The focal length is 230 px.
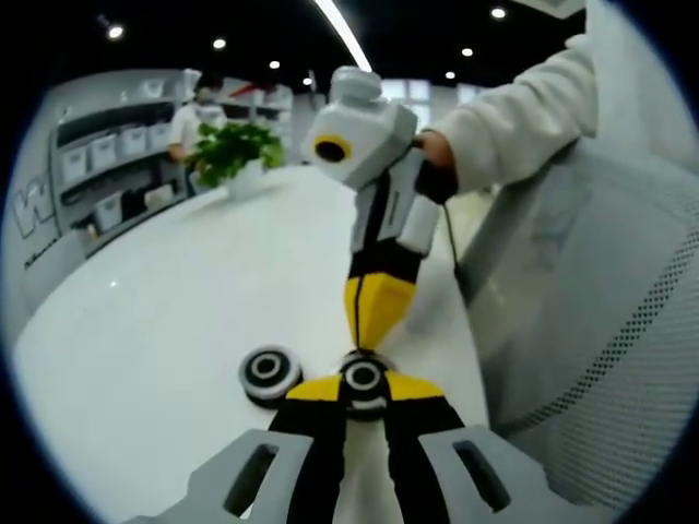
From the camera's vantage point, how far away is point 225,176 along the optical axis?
0.64 metres

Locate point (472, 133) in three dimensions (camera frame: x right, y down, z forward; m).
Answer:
(0.104, -0.121, 0.166)

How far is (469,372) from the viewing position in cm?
13.8

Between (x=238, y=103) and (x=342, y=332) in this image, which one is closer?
(x=342, y=332)

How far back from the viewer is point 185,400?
0.12m

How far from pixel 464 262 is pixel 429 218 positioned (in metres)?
0.15

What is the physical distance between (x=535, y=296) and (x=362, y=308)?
0.14m

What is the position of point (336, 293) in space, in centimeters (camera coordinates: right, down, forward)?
(-2.0, 2.5, 23.0)

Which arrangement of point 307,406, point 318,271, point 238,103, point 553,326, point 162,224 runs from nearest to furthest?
point 307,406 < point 553,326 < point 318,271 < point 162,224 < point 238,103

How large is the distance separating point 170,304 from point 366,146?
0.28 m

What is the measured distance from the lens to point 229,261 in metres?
0.30

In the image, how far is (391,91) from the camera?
393.4 centimetres

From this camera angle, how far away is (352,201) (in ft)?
1.79

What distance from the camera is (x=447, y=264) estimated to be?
26.7 centimetres

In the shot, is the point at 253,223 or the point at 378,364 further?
the point at 253,223

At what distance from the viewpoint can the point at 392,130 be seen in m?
0.13

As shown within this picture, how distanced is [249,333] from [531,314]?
23.8 centimetres
